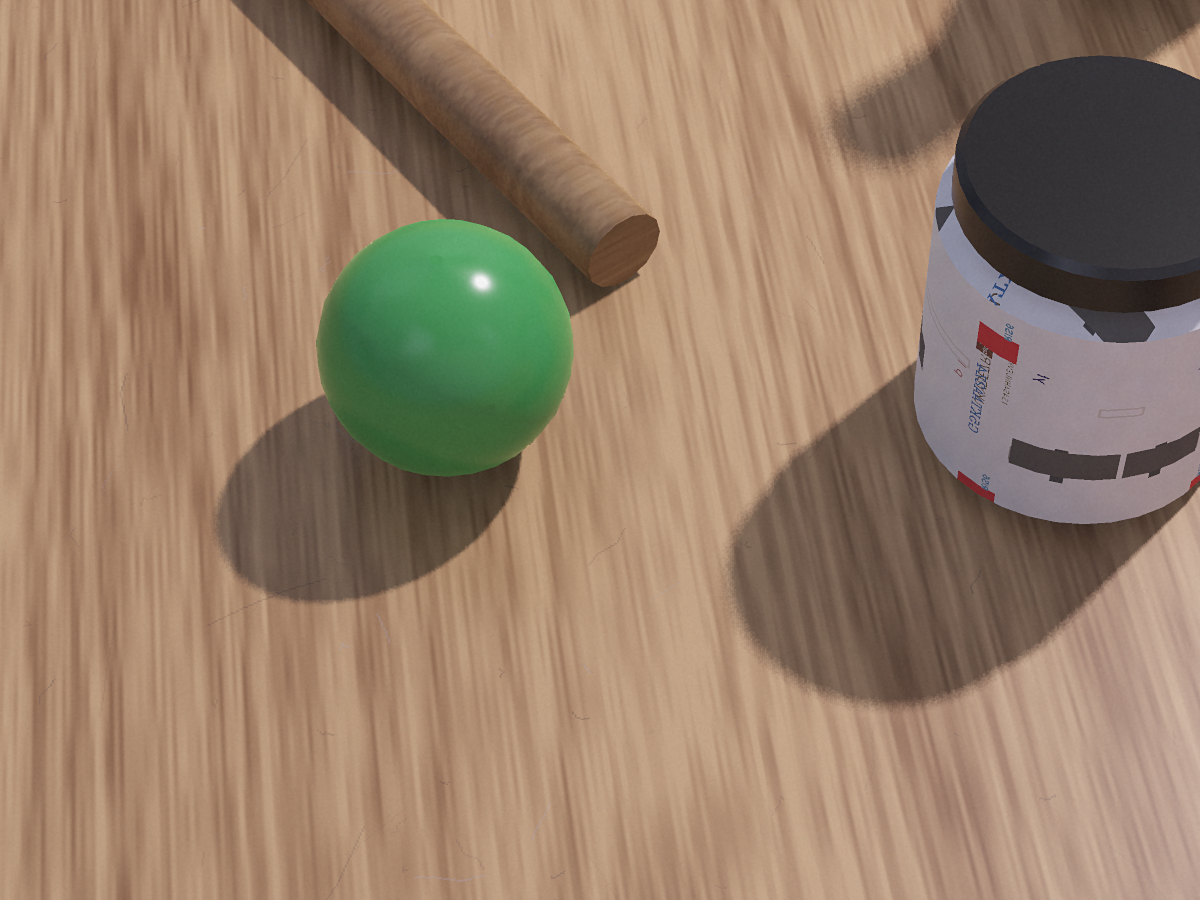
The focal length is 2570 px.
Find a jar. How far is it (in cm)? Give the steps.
Location: (1069, 293)
Endpoints: (1057, 60), (1057, 521)
Apparent size = 521 − 60 = 461 px
Physical size ≈ 11.7 cm
Depth = focal length × physical size ÷ apparent size = 2570 × 11.7 ÷ 461 = 65.2 cm
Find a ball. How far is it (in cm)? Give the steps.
Location: (445, 347)
Endpoints: (387, 233), (501, 462)
Apparent size = √((501 − 387)² + (462 − 233)²) = 256 px
Physical size ≈ 6.5 cm
Depth = focal length × physical size ÷ apparent size = 2570 × 6.5 ÷ 256 = 65.3 cm
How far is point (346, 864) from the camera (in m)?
0.612
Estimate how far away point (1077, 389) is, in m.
0.623
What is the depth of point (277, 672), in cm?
64.7
